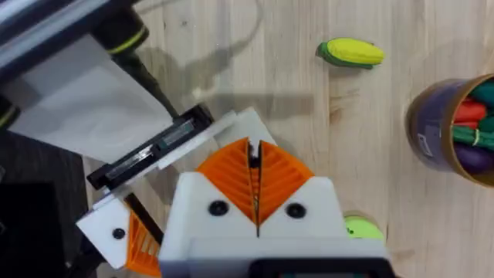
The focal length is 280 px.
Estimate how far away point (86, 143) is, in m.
0.170
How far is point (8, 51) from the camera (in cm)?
8.9
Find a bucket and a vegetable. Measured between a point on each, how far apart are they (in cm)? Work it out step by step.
Bucket: pixel (432, 132), depth: about 35.6 cm
Vegetable: pixel (351, 52), depth: about 37.6 cm
Gap across the image: about 14.3 cm
Depth gap = 37.6 - 35.6 = 2.0 cm
Total distance = sqrt(gap across the image^2 + depth gap^2) = sqrt(14.3^2 + 2.0^2) = 14.4 cm
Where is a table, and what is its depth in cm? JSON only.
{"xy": [309, 100], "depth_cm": 41.1}
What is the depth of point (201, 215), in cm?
13.0
